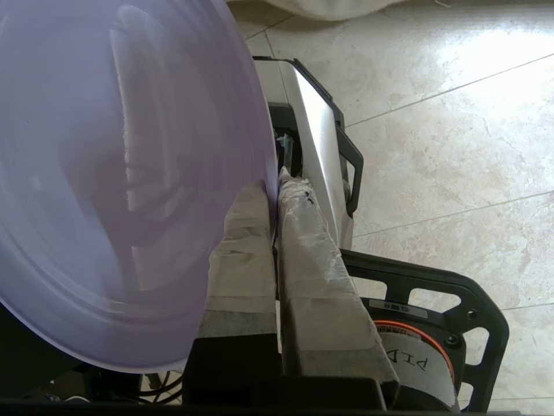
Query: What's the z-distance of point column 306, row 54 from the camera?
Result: 101 cm
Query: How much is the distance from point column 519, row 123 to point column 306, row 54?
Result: 56 cm
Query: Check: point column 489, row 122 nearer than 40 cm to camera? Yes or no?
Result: No
